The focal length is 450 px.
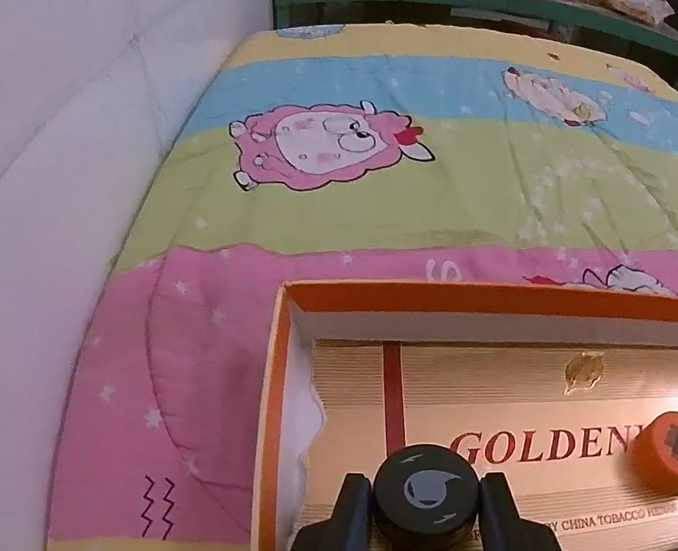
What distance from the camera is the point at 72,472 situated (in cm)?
14.0

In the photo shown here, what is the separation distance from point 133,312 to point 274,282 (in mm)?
66

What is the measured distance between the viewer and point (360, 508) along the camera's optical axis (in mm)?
97

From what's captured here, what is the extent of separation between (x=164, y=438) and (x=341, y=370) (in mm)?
69

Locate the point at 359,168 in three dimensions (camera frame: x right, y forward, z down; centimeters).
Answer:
(1.0, 24.7, -6.0)

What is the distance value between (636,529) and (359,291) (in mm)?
124

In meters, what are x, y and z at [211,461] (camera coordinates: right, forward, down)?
(-0.045, 0.139, 0.060)

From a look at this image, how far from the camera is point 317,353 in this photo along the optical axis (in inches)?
6.37

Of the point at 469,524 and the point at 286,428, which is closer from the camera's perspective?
the point at 469,524

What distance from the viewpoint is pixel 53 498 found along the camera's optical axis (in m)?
0.13

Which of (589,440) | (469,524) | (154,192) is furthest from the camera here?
(154,192)

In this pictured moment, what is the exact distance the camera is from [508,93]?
0.32m

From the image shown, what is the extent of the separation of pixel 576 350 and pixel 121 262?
0.22 metres

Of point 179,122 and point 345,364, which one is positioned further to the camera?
point 179,122

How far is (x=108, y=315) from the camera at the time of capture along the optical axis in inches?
7.48

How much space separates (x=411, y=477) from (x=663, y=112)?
1.435ft

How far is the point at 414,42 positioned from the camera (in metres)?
0.41

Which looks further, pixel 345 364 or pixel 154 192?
pixel 154 192

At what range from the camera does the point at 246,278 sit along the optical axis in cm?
19.3

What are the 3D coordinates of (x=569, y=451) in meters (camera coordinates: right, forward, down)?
(0.077, 0.130, 0.058)

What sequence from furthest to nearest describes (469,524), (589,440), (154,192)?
(154,192) → (589,440) → (469,524)

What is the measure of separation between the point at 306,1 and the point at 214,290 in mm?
659

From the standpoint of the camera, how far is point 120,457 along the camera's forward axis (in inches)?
5.59
